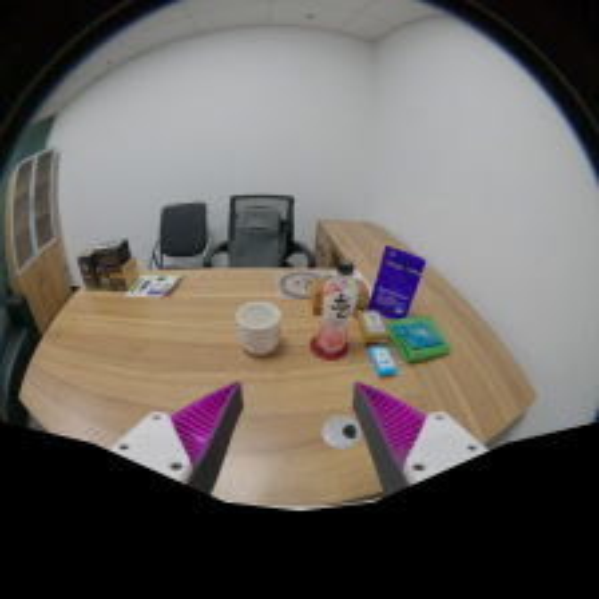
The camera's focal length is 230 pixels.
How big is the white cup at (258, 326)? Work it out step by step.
Actual span ≈ 11.3 cm
Edge pixels: (258, 303), (258, 354)
Span in the image = 354 - 303 = 51 px
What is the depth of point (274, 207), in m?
1.340
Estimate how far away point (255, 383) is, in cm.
43.4
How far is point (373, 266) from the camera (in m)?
0.938
